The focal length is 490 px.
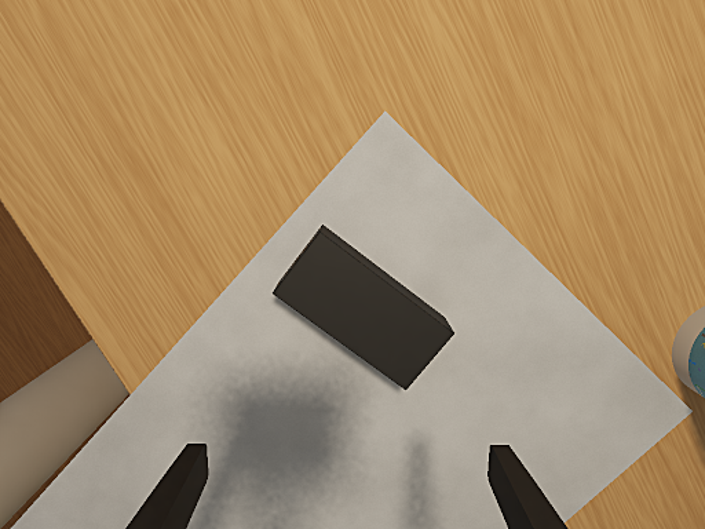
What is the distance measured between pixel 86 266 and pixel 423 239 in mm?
195

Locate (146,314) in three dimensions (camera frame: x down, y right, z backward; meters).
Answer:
(0.030, -0.122, -0.288)

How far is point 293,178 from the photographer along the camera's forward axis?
272mm

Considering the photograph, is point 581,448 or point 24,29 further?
point 581,448

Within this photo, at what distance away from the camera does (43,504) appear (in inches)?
12.24

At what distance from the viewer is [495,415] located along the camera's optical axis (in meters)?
0.300

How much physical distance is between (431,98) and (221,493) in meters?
0.272

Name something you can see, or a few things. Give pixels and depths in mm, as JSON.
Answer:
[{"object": "block", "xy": [364, 307], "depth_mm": 255}]

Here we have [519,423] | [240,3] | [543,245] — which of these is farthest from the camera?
[519,423]

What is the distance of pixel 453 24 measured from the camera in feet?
0.842

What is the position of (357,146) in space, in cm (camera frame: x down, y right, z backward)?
(-6.4, 0.3, -26.7)

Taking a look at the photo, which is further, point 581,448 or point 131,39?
point 581,448

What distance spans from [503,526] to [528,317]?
14.2cm

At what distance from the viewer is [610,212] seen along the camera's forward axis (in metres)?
0.278

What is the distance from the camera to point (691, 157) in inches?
10.69

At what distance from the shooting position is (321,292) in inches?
9.98

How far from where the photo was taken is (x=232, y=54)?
0.850 feet

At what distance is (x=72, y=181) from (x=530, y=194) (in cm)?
25.7
